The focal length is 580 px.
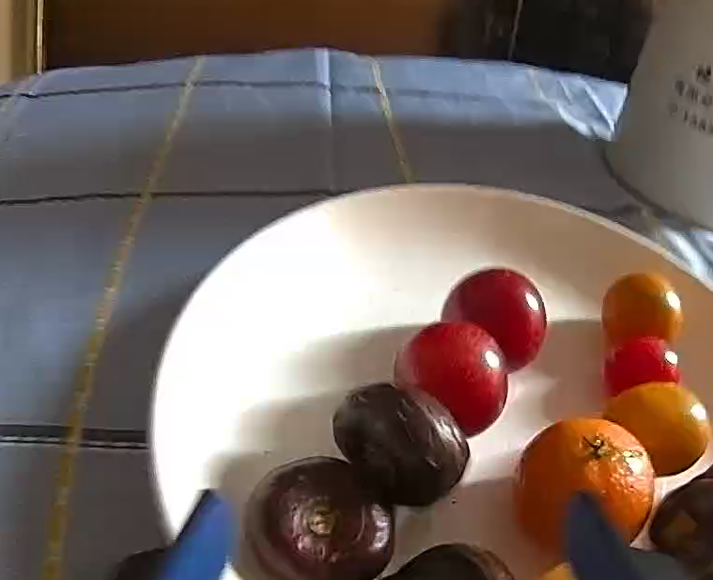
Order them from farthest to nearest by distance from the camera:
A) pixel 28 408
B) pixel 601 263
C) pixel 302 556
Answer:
pixel 601 263, pixel 28 408, pixel 302 556

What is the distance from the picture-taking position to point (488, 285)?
0.687 feet

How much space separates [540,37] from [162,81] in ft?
2.736

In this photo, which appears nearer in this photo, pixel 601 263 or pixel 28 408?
pixel 28 408

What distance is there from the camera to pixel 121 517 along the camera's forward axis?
169 mm

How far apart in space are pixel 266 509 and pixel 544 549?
0.294ft

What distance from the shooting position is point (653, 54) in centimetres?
34.8

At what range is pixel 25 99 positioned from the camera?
0.415m

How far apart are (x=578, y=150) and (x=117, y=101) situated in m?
0.361

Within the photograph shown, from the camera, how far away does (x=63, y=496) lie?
0.561 ft

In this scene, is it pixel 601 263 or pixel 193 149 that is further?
pixel 193 149

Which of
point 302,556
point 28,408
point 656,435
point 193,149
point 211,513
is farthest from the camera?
point 193,149

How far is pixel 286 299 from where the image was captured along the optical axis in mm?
226

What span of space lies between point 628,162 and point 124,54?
0.910 m

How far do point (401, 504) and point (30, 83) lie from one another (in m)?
0.488

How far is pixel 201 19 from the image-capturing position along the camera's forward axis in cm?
94.9

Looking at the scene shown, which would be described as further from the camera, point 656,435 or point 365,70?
point 365,70

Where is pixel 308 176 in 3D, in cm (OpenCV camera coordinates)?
(-2.9, -6.9, 34.6)

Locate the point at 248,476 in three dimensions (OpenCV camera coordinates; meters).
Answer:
(-0.034, 0.057, 0.171)

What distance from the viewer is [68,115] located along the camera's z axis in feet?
1.290

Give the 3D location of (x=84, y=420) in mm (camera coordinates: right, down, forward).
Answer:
(-103, 46, 196)

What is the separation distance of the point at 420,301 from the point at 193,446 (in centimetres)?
12.5

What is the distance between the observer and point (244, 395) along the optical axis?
0.193 m
